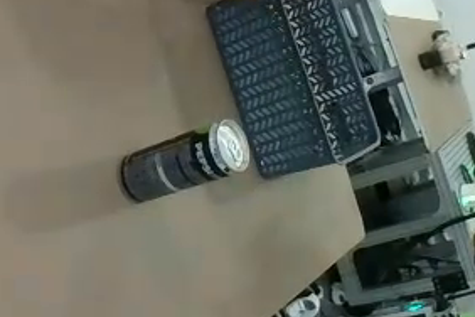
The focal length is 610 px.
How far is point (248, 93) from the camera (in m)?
0.893
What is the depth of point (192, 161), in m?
0.599
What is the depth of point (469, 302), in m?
2.920
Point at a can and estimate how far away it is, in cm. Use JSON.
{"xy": [186, 161], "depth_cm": 60.5}
